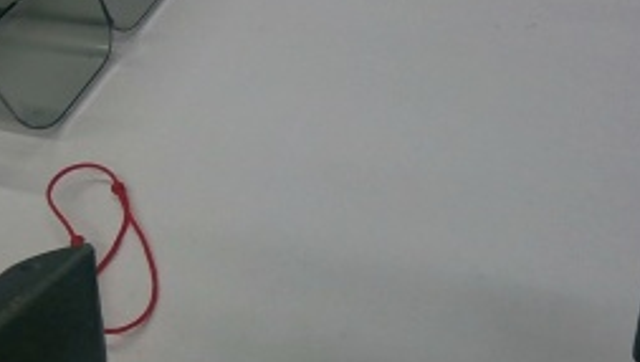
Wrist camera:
For this image, determine the depth of the spot at (403, 150). [cm] Tell me briefly.
Approximately 19 cm.
Not the pixel distance, the real one: how far is the spot at (408, 241) from the spot at (403, 150)? [cm] Answer in a sentence.
It's about 4 cm.
what depth is the spot at (340, 198) at
[cm] Answer in a sentence.
It's 18 cm away.
The spot at (140, 224) — depth? [cm] Answer in a sentence.
The spot at (140, 224) sits about 18 cm away.
At what distance from the camera does the spot at (408, 241) appear? [cm] Answer in a sentence.
It's roughly 16 cm from the lens.
